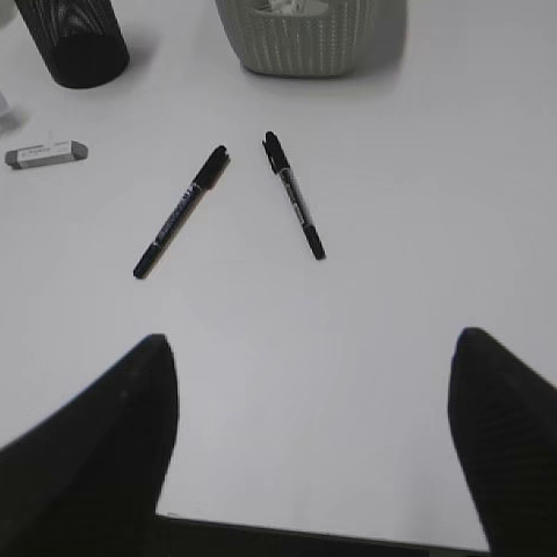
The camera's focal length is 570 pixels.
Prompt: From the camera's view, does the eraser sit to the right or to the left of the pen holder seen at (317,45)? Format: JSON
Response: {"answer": "left"}

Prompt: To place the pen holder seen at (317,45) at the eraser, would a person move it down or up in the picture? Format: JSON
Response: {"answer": "down"}

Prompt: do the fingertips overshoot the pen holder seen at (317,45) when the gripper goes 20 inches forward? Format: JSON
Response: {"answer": true}

